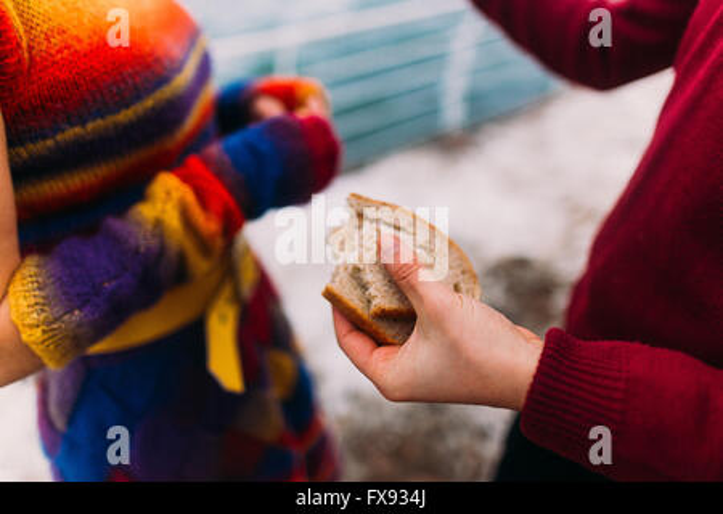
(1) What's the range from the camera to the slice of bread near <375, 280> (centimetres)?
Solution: about 45.8 cm
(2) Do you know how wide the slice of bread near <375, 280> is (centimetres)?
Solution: about 8.8 cm
